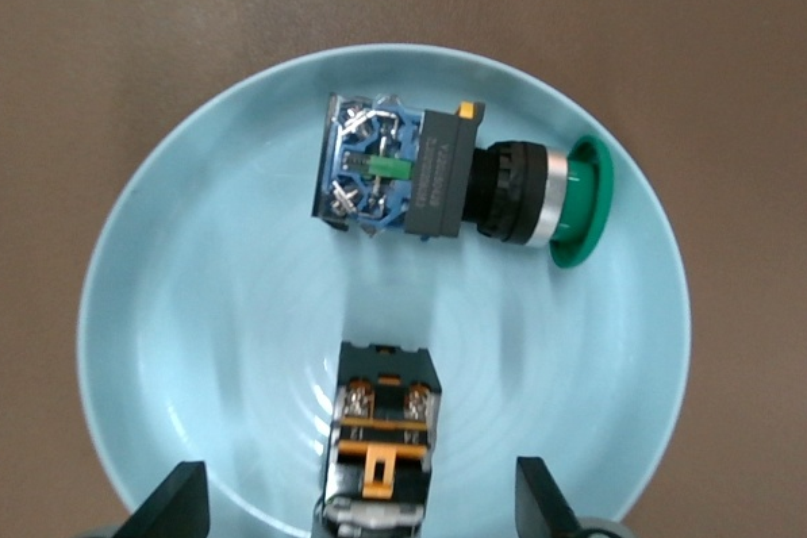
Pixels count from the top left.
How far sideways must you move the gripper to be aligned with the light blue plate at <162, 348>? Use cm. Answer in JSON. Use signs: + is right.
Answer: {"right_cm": -6.6}
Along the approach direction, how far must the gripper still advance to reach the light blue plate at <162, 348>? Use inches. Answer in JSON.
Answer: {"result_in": 0.3}
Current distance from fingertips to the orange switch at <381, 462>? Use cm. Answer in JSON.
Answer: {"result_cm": 2.4}
